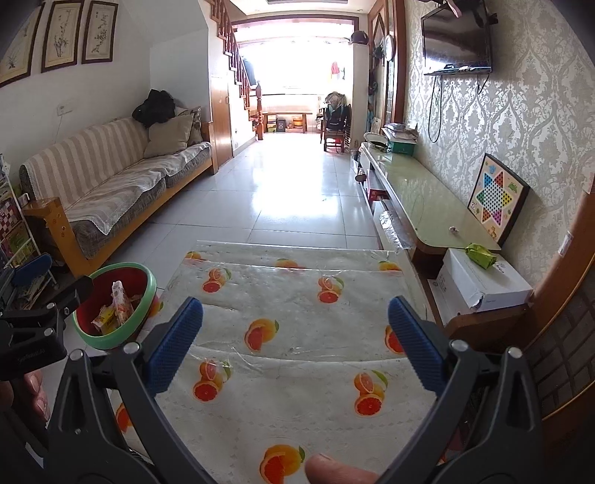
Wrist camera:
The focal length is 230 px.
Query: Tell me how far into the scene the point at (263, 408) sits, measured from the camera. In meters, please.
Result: About 0.252 m.
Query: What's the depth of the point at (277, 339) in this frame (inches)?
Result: About 14.1 in.
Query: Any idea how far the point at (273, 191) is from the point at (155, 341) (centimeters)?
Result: About 190.4 cm.
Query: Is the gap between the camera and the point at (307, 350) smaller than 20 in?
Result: Yep.
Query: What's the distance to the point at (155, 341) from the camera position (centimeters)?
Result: About 6.9 cm.
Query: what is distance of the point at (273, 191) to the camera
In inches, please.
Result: About 75.8 in.
